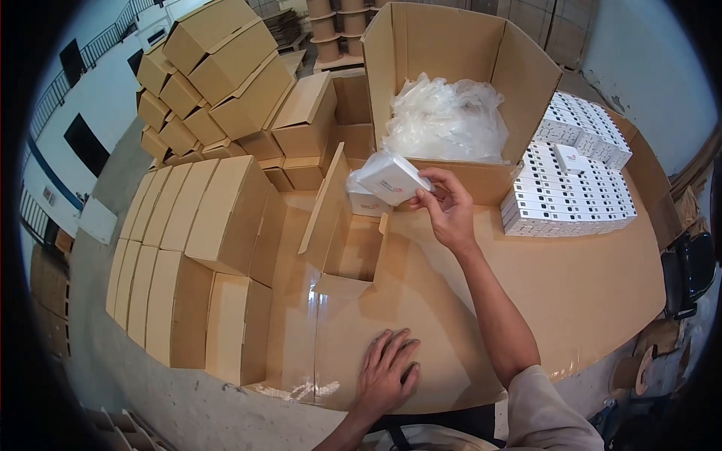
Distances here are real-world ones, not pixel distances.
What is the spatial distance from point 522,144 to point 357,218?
1.290 ft

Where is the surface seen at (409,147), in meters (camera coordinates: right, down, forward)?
(0.070, -0.131, 0.469)

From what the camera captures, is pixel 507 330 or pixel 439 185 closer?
pixel 507 330

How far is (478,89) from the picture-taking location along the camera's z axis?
0.46 meters

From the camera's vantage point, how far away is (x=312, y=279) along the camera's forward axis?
1.492ft

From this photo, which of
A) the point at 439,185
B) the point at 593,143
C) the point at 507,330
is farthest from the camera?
the point at 593,143

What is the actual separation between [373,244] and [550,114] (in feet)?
1.89

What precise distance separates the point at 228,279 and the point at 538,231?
676 mm

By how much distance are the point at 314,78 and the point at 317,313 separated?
550 millimetres

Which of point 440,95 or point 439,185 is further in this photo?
point 440,95

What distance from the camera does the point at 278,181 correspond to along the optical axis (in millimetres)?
502

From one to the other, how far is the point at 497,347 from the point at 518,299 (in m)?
0.18

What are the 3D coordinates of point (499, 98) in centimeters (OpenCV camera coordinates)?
(30.3, -27.5, 46.4)

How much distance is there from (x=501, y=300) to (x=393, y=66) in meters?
0.57

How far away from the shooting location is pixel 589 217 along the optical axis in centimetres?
39.0

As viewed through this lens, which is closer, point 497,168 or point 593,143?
point 497,168

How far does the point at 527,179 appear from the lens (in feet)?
1.48

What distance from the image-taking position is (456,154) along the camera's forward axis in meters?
0.41

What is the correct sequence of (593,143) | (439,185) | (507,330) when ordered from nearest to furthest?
(507,330) < (439,185) < (593,143)

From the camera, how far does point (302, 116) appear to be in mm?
413

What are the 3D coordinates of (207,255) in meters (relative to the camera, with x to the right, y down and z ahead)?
(-0.262, 0.071, 0.284)

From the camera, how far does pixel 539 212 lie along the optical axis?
408 mm

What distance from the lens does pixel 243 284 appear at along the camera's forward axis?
1.170 feet
